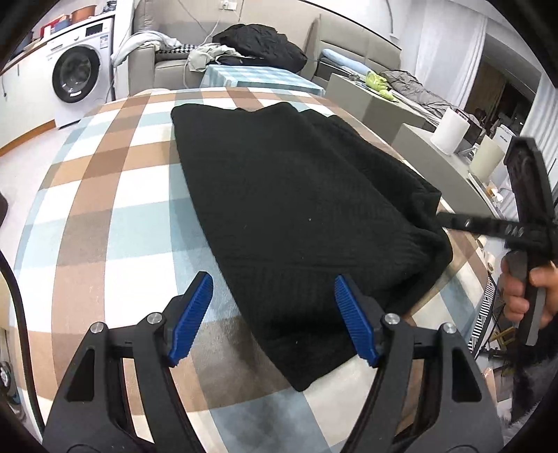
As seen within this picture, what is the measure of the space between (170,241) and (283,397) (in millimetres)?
170

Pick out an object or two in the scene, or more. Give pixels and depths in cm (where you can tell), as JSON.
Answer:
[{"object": "paper roll", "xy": [450, 130]}, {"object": "black knit garment", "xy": [289, 208]}, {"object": "checked tablecloth", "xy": [104, 194], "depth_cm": 20.3}, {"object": "washing machine", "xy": [76, 80]}]

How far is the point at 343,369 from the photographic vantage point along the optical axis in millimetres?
142

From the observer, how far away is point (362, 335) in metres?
0.070

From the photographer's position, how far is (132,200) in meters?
0.210

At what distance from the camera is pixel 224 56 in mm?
1274

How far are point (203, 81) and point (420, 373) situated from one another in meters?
1.838

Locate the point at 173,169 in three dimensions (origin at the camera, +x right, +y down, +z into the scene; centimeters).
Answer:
(-13.5, -6.9, 25.9)

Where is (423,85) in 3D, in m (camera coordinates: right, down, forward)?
(2.762, -2.512, 2.646)

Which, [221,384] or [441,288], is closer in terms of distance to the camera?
[221,384]

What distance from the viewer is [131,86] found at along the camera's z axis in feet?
3.813

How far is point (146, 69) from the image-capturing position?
1.113 m

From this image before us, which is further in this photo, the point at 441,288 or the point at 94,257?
the point at 441,288

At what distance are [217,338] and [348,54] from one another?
12.300ft

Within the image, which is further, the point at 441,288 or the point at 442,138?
the point at 442,138

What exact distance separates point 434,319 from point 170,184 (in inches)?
14.23

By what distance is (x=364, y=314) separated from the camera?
0.075m

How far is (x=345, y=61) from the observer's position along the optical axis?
2.195 metres
